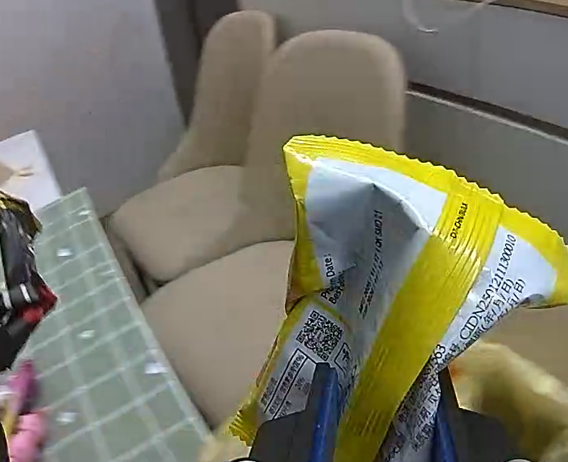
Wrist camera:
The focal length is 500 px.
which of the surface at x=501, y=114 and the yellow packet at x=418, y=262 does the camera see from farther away the surface at x=501, y=114
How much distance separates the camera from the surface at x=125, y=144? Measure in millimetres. approximately 2252 millimetres
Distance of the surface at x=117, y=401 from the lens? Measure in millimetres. approximately 413 millimetres
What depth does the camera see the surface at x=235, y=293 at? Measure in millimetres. approximately 1041 millimetres
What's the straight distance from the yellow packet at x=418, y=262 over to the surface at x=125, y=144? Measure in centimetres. approximately 233 centimetres
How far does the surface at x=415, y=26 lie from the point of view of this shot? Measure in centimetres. approximately 84 centimetres
